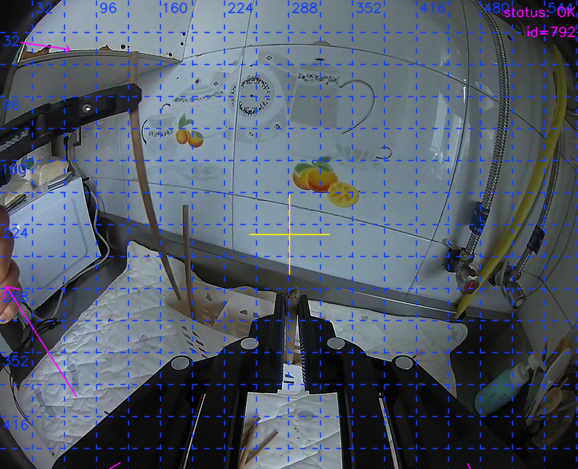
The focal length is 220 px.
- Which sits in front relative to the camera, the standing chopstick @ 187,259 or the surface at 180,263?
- the standing chopstick @ 187,259
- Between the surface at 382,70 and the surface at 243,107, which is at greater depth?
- the surface at 243,107
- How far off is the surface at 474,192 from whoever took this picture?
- about 23.9 cm
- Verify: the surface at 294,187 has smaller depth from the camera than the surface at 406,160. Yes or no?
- no
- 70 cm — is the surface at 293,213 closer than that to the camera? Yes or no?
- yes
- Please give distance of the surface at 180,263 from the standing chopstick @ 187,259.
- about 18.4 cm
